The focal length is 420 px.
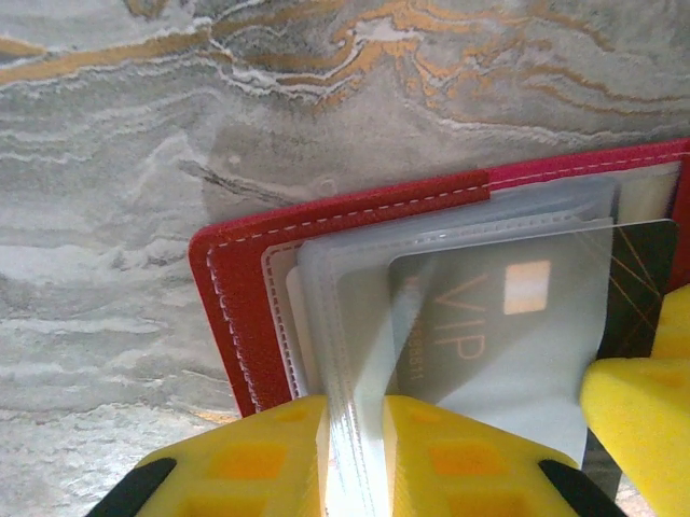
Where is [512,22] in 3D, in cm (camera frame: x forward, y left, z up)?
(7.2, -2.8, 4.1)

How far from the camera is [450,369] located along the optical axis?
0.088 meters

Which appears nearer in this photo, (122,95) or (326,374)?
(122,95)

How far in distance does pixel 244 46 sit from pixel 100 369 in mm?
68

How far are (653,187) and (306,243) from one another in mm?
75

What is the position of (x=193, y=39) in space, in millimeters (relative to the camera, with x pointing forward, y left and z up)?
(63, 24, 33)

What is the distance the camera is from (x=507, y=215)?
80 millimetres

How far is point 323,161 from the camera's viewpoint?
0.076 meters

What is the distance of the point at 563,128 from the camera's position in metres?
0.084

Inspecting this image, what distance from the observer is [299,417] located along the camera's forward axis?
0.255 ft

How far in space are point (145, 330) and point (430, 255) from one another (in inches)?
2.27

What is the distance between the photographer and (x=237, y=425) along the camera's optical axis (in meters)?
0.074

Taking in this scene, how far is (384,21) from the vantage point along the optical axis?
6.8 centimetres

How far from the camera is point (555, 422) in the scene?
9.7 cm

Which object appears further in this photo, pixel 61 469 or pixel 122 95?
pixel 61 469

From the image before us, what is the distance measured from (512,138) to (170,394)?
0.089 metres
